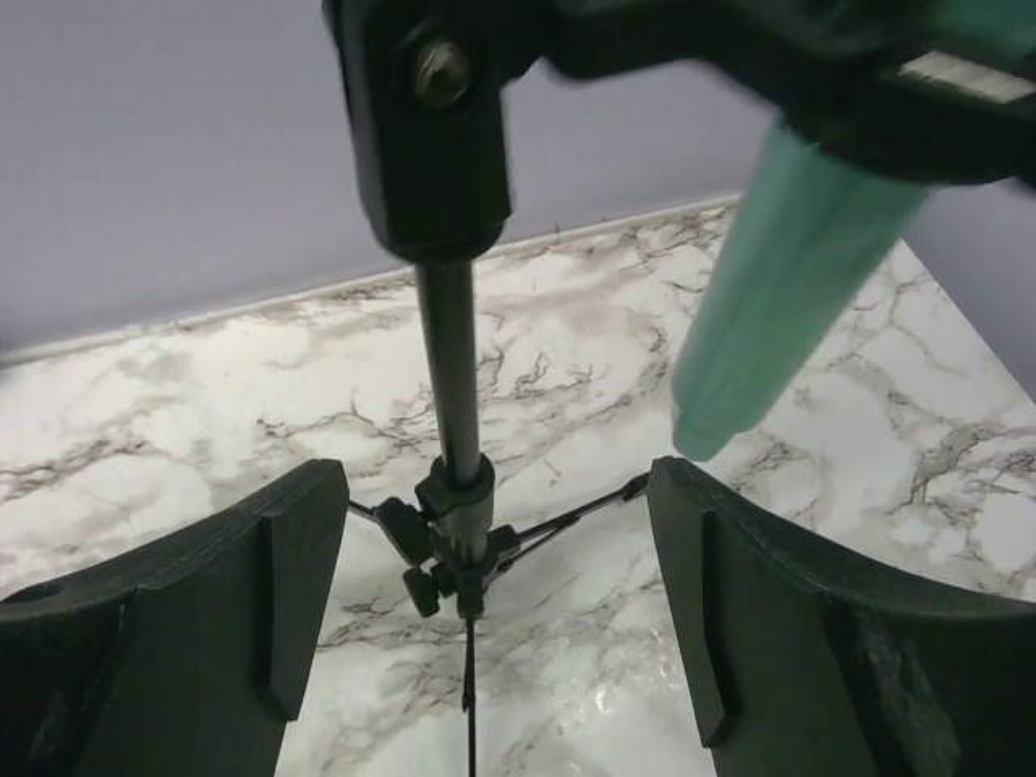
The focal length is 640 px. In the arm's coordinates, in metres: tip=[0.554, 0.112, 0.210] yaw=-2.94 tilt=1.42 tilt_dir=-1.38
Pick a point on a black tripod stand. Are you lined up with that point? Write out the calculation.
Black tripod stand: at (447, 533)
Where the gripper would land if lowered straight down: (496, 476)
Error right in the picture: about -0.015 m
Error up in the picture: about 0.005 m, after correcting for the viewing angle (in raw pixels, the point is below the landing spot)
Picture right, in the arm's axes = (cos(yaw), sin(yaw)) = (cos(-2.94), sin(-2.94)) = (-0.980, -0.200)
Picture up, in the arm's axes = (-sin(yaw), cos(yaw)) = (0.200, -0.980)
Move = error right * picture right + error up * picture up = -0.015 * (-0.980, -0.200) + 0.005 * (0.200, -0.980) = (0.016, -0.002) m
Goal = tip + move = (0.554, 0.112) + (0.016, -0.002) = (0.570, 0.110) m
Length of the move = sqrt(0.016^2 + (-0.002)^2) = 0.016 m
Lined up (within 0.02 m)? 0.016 < 0.02, so yes
